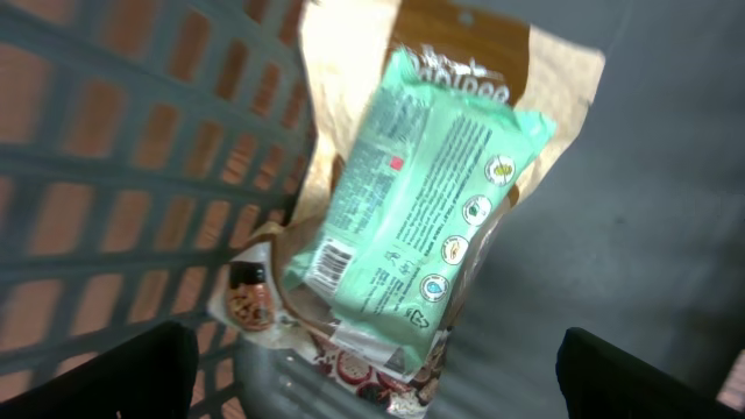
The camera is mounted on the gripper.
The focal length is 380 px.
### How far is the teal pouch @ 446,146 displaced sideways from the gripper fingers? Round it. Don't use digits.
Three centimetres to the right.

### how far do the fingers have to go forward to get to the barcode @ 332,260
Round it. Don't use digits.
Eight centimetres.

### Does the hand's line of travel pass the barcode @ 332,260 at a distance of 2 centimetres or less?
Nope.

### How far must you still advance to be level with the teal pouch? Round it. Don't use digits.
Nine centimetres.

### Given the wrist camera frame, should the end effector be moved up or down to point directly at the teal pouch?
Up.

